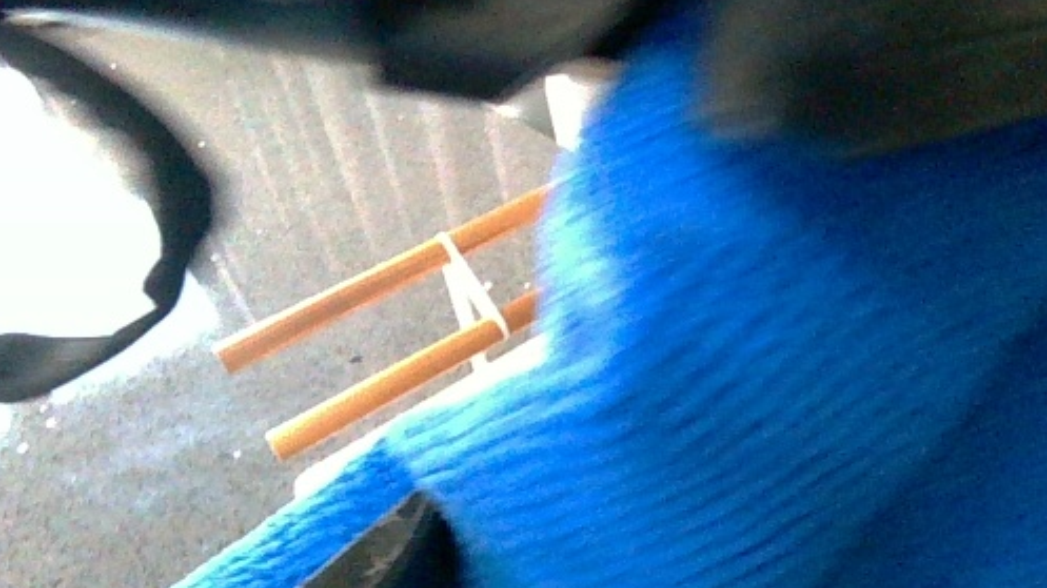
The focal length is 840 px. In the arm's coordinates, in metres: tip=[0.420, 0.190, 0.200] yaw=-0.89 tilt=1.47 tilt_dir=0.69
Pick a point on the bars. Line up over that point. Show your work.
Bars: pixel (407, 378)
Where the gripper would land: (713, 510)
Offset right in the image: about -0.146 m
Offset up in the image: about 0.249 m
Image right, in the arm's axes = (cos(yaw), sin(yaw)) = (cos(-0.89), sin(-0.89)) = (0.629, -0.777)
Image up, in the arm's axes = (-sin(yaw), cos(yaw)) = (0.777, 0.629)
Move = offset right * image right + offset up * image up = -0.146 * (0.629, -0.777) + 0.249 * (0.777, 0.629) = (0.102, 0.270) m
Target = tip + move = (0.420, 0.190) + (0.102, 0.270) = (0.522, 0.460) m
Length of the move = sqrt(0.102^2 + 0.270^2) = 0.289 m
Lined up already (within 0.02 m)? 0.289 >= 0.02, so no
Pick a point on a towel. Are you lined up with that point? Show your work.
Towel: pixel (860, 504)
Where the gripper would land: (713, 510)
Offset right in the image: about 0.013 m
Offset up in the image: about -0.014 m
Image right, in the arm's axes = (cos(yaw), sin(yaw)) = (cos(-0.89), sin(-0.89)) = (0.629, -0.777)
Image up, in the arm's axes = (-sin(yaw), cos(yaw)) = (0.777, 0.629)
Move = offset right * image right + offset up * image up = 0.013 * (0.629, -0.777) + (-0.014) * (0.777, 0.629) = (-0.003, -0.019) m
Target = tip + move = (0.420, 0.190) + (-0.003, -0.019) = (0.417, 0.171) m
Length of the move = sqrt((-0.003)^2 + (-0.019)^2) = 0.019 m
Lined up (within 0.02 m)? 0.019 < 0.02, so yes
